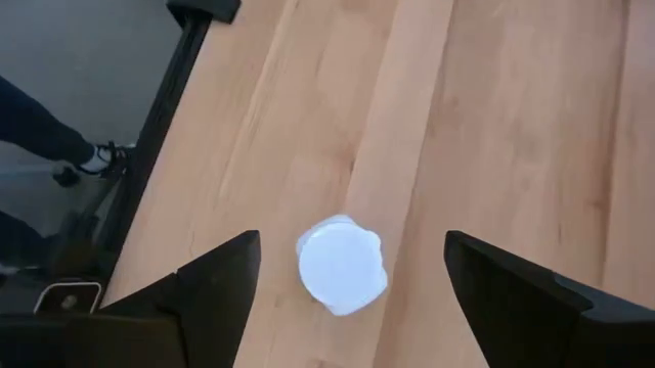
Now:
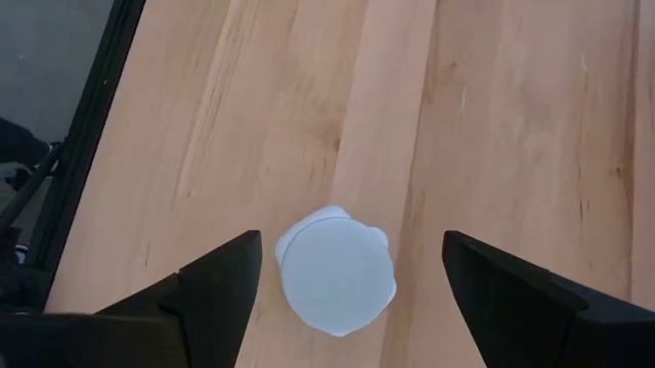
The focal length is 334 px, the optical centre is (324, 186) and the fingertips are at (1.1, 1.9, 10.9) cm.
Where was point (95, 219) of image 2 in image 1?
[152, 214]
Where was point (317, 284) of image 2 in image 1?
[328, 268]
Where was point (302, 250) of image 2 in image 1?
[318, 243]
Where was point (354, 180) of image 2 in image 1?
[364, 195]
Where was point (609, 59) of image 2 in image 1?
[593, 105]
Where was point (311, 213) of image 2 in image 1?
[325, 218]
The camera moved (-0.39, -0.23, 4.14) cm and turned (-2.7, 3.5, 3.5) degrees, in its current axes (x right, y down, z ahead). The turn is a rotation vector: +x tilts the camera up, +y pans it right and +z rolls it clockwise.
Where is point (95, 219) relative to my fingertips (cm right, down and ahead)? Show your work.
In image 1: (152, 214)
Lens distortion: small
Without the rotation = (152, 214) rotated by (2.7, -3.5, -3.5) degrees = (128, 210)
Disparity in x = 128 - 95 = 33 px
Pixels from centre = 128 - 324 = -196 px
Depth = (focal length · move right - pixels from centre · move ahead) / disparity = (334 · (-0.39) - (-196) · 4.14) / 33 = (-130.26 - (-811.44)) / 33 = 681.18 / 33 = 20.6 cm
Right of the camera ≈ -14.3 cm
Down from the camera ≈ 2.1 cm
From the fingertips = (right, down, depth) - fingertips = (-14.3, 2.1, 20.6) - (1.1, 1.9, 10.9) = (-15.4, 0.2, 9.7) cm
Would the fingertips close on that exact spot? no
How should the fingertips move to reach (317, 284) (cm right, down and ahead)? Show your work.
In image 1: (328, 268)
Lens distortion: small
Without the rotation = (328, 268) rotated by (2.7, -3.5, -3.5) degrees = (312, 252)
Disparity in y = 252 - 284 = -32 px
Pixels from centre = 252 - 186 = 66 px
Depth = (focal length · move down - pixels from centre · move ahead) / disparity = (334 · (-0.23) - 66 · 4.14) / (-32) = (-76.82 - 273.24) / (-32) = -350.06 / (-32) = 10.9 cm
Right of the camera = (x - centre x) · depth / focal length = (317 - 324) · 10.9 / 334 = -0.2 cm
Down from the camera = (y - centre y) · depth / focal length = (284 - 186) · 10.9 / 334 = 3.2 cm
From the fingertips = (right, down, depth) - fingertips = (-0.2, 3.2, 10.9) - (1.1, 1.9, 10.9) = (-1.3, 1.3, 0.0) cm
Would the fingertips close on that exact spot? maybe
